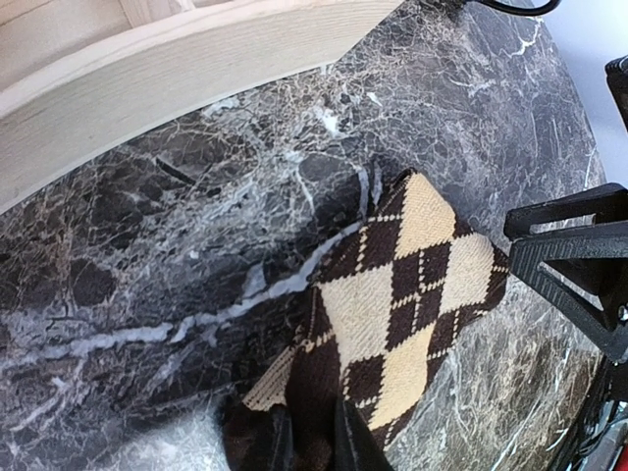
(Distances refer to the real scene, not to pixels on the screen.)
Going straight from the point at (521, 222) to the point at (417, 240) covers 7.8 cm.
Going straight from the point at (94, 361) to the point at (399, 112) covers 17.3 cm.
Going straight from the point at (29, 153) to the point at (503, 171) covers 24.4 cm.
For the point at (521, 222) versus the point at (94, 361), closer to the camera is the point at (94, 361).
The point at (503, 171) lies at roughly 19.6 cm from the camera.
